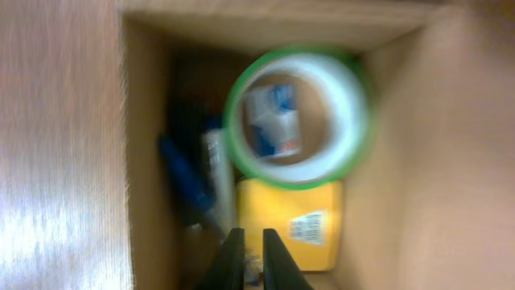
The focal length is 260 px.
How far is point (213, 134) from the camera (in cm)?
16.7
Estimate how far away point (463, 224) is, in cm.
11.8
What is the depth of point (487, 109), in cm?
10.9
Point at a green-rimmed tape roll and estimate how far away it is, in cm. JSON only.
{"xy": [320, 64], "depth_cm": 16.5}
